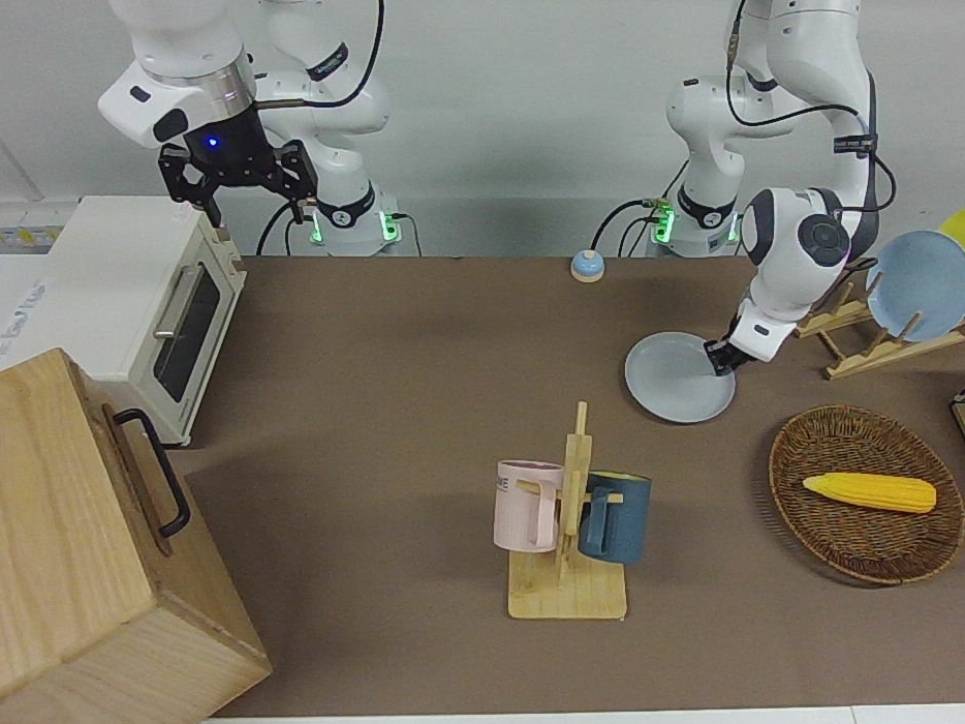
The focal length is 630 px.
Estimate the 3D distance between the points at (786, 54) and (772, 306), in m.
0.324
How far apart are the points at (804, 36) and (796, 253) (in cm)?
27.4
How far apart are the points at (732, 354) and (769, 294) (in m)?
0.174
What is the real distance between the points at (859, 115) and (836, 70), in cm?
7.0
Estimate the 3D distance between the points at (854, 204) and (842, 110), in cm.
12.5
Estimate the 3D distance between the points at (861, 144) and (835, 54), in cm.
12.3
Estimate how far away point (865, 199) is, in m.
0.864
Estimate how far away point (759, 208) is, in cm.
86.4
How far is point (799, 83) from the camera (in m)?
0.831
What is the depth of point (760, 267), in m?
0.880
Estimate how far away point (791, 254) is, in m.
0.800
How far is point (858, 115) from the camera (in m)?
0.839
